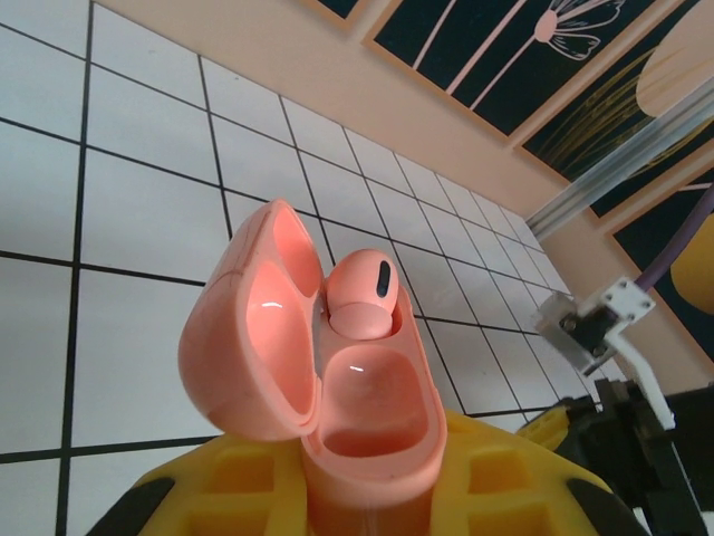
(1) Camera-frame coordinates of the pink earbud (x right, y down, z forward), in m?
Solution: (0.002, 0.003, 0.087)
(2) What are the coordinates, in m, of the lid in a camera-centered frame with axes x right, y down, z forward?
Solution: (-0.014, 0.012, 0.056)
